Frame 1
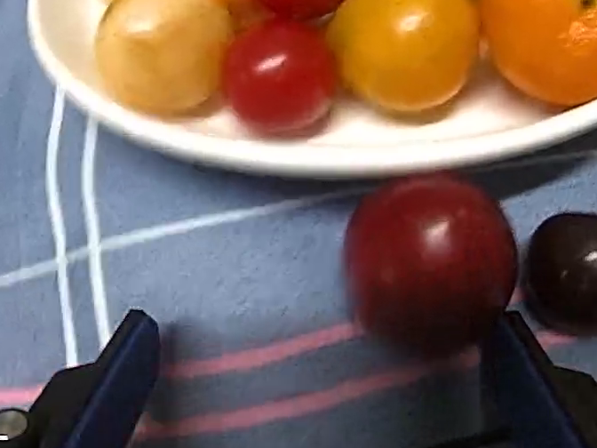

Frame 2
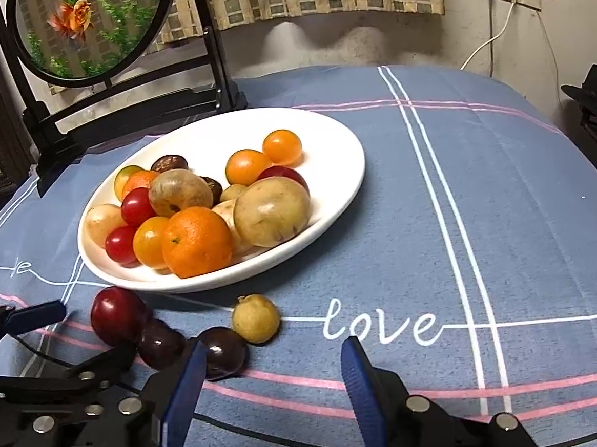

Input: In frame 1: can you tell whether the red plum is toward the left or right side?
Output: Right.
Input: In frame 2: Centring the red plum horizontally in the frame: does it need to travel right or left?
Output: Right.
